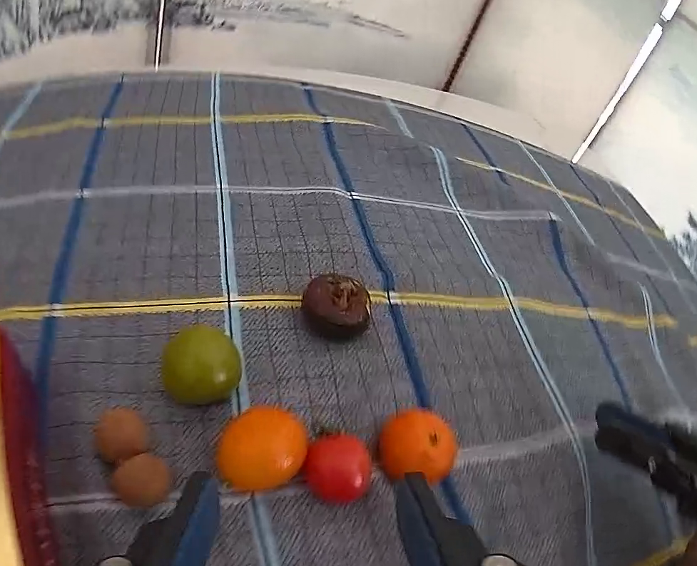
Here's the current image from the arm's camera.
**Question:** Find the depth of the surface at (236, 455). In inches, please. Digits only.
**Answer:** 6.4

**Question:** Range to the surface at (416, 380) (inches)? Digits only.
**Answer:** 9.7

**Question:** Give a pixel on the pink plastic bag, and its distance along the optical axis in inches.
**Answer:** can't see any pink plastic bag

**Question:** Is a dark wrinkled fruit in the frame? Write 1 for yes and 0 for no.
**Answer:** 1

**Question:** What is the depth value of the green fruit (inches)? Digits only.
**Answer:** 7.1

